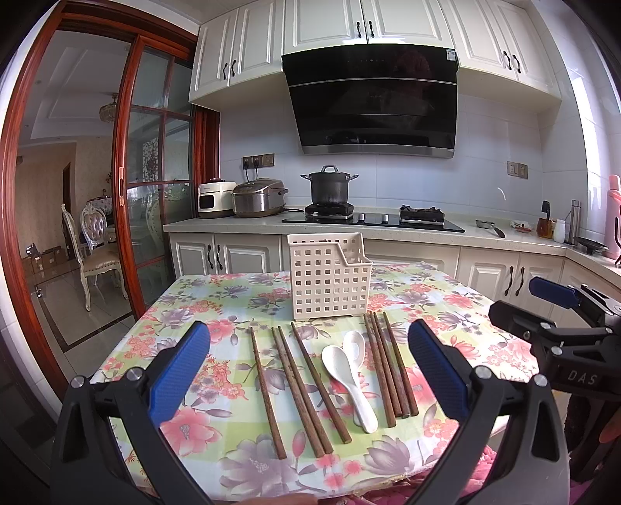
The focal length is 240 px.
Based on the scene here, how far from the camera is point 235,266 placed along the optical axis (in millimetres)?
1153

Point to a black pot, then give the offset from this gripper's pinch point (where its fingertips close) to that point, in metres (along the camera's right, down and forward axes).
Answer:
(330, 188), offset (0.102, -0.354, 0.986)

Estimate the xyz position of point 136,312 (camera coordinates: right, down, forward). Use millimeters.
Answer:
(-1081, 357, 1178)

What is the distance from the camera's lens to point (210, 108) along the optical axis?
1453 millimetres

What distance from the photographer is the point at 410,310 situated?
45.7 centimetres

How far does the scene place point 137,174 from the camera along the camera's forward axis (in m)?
1.14

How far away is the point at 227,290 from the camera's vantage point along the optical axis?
0.57 metres

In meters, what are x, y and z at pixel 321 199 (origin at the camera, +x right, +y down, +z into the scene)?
(0.058, -0.275, 1.147)

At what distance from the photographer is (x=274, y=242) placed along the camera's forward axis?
3.421 ft

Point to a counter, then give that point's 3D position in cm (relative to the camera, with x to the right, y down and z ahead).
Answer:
(427, 233), at (43.4, -8.1, 80.3)

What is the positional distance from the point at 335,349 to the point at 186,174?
1745 mm

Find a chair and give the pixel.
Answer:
(101, 262)

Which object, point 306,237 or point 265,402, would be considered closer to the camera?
point 265,402

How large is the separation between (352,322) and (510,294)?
2.774ft

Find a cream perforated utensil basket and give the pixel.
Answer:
(330, 280)

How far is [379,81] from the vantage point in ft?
3.08

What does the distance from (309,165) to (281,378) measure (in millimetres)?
1404

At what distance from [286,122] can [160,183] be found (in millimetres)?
949

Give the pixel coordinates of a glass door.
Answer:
[155,194]

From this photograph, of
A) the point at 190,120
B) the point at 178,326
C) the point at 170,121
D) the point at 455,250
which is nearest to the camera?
the point at 178,326

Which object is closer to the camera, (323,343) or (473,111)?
(323,343)

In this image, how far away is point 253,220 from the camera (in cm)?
114.5

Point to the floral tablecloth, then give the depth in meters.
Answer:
[217, 295], 0.540 meters
